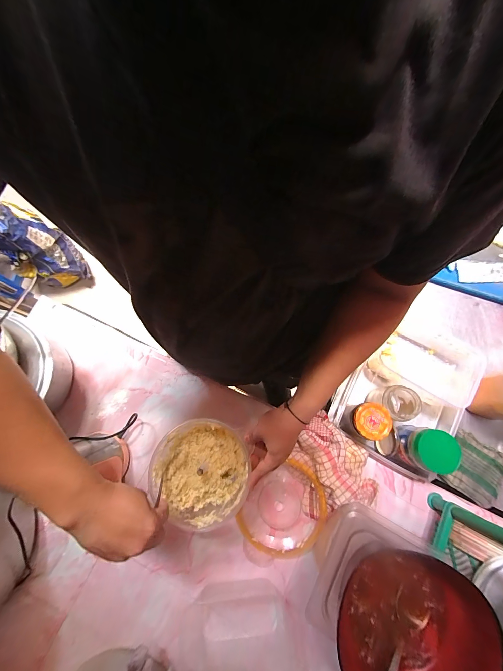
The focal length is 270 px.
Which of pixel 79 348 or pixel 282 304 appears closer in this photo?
pixel 282 304

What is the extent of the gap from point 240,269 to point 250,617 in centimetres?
62.4

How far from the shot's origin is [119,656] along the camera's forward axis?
0.468m

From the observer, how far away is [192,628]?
0.481 m

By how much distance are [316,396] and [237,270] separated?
23.8 cm

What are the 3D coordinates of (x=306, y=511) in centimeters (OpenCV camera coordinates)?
(10.8, 34.5, 52.9)

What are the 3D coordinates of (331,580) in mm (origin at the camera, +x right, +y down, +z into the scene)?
(116, 355, 390)

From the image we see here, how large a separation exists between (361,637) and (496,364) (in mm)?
627

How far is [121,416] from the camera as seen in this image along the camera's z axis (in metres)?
0.583

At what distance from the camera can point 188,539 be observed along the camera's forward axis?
0.526 meters

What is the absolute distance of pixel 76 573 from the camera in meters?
0.508

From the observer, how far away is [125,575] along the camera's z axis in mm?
512

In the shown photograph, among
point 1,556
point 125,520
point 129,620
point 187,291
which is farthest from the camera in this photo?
point 129,620

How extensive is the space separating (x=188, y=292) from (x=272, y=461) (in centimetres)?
30.8

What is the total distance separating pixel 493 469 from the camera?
55.2 centimetres

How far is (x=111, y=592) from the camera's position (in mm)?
503

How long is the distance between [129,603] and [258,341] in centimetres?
56.5

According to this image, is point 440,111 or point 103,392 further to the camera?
point 103,392

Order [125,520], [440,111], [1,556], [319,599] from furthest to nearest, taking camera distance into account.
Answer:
[1,556]
[319,599]
[125,520]
[440,111]

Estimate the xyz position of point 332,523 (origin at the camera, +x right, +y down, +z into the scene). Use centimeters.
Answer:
(14.9, 34.8, 49.8)

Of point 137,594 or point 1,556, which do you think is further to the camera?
point 137,594

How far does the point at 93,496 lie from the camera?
0.306m

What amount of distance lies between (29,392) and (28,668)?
1.943 ft
